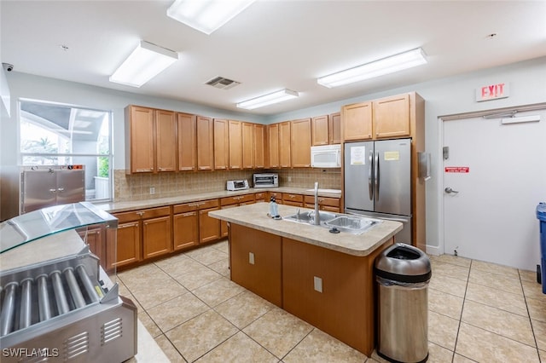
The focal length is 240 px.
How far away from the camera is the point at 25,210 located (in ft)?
9.32

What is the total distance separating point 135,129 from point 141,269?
2.17m

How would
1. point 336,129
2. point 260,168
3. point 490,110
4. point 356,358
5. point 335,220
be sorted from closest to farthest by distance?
point 356,358, point 335,220, point 490,110, point 336,129, point 260,168

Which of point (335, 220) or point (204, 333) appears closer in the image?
point (204, 333)

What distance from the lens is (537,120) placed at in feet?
10.3

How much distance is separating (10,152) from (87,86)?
1.33 metres

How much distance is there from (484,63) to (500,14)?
4.13ft

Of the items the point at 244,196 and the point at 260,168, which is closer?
the point at 244,196

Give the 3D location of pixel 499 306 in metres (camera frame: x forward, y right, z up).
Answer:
(2.49, 2.32, -1.28)

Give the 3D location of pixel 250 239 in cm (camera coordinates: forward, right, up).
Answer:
(287, -27, -68)

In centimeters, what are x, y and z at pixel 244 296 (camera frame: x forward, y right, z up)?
(280, -33, -132)

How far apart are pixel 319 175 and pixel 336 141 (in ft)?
3.10

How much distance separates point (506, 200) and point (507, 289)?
126cm

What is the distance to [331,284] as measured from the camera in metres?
2.10

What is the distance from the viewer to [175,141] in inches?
172

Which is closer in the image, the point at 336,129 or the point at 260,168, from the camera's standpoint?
the point at 336,129

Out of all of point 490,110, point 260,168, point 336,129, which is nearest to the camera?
point 490,110

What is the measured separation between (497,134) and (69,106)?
20.3 ft

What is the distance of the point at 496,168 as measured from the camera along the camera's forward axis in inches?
136

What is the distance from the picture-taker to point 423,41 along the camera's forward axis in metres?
2.58

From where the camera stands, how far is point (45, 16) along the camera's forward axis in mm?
2047

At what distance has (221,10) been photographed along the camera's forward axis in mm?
1844

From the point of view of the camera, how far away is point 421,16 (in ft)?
7.10
